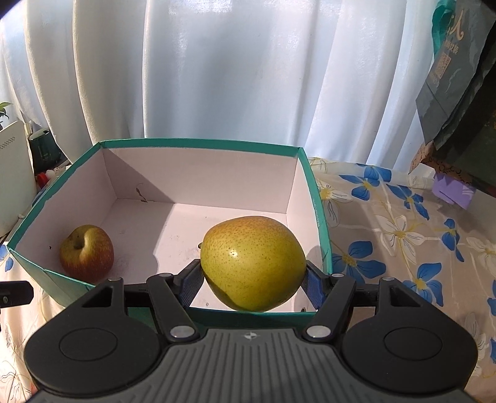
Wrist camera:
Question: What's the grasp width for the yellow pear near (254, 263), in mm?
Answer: Measured across, the yellow pear near (254, 263) comes to 53 millimeters.

